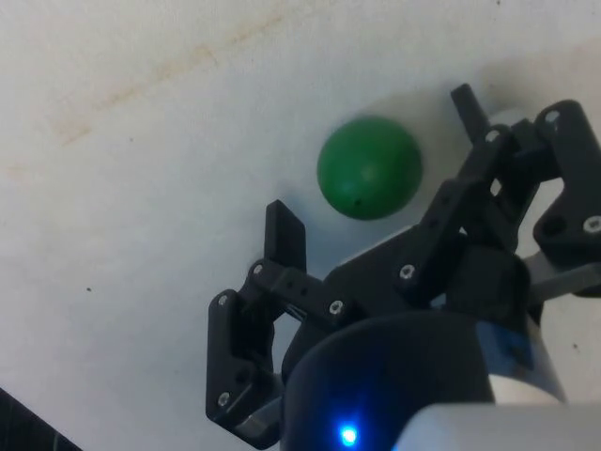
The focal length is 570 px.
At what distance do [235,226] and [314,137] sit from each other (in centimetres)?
7.2

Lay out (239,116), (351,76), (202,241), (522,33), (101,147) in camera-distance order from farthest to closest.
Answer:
(202,241) > (101,147) > (239,116) > (351,76) > (522,33)

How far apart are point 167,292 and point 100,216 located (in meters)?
0.062

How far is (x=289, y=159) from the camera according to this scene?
0.268m

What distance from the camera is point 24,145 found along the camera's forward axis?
0.294 meters

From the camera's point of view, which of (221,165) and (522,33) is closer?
(522,33)

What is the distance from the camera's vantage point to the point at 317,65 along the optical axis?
0.771 feet

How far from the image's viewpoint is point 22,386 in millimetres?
456

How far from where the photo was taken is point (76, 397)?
17.74 inches

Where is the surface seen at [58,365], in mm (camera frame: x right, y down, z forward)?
(-179, 96, 425)

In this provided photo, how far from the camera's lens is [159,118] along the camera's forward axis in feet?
0.879

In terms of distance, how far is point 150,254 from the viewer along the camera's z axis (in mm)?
328

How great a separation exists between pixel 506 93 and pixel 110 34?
166mm

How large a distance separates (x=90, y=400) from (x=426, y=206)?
32.1 cm

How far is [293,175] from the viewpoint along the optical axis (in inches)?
10.76

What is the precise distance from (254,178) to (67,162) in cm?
10.0

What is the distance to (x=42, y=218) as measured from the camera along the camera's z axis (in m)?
0.326

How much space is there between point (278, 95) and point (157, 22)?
57mm

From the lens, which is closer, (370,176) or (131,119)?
(370,176)

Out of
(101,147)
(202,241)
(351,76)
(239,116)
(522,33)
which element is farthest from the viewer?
(202,241)

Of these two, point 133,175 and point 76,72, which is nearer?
point 76,72

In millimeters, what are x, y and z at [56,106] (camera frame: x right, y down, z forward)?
(-117, -62, 275)

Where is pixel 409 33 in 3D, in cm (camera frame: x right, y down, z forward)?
(4.1, -7.7, 22.0)
